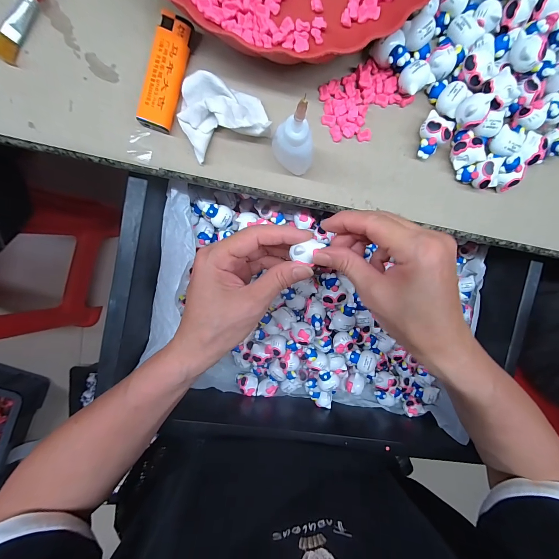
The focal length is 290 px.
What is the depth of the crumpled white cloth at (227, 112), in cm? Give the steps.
Endpoints: (184, 79), (269, 132)
Real size: about 7.9 cm
Size in the image = sqrt((269 - 184)^2 + (132 - 79)^2) = 100 px
Distance = focal length * real size / size in the image = 290 * 7.9 / 100 = 22.9 cm
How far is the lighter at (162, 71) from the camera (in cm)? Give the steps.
Endpoints: (180, 16), (151, 128)
Real size: about 8.9 cm
Size in the image = sqrt((180 - 151)^2 + (128 - 16)^2) = 116 px
Distance = focal length * real size / size in the image = 290 * 8.9 / 116 = 22.2 cm
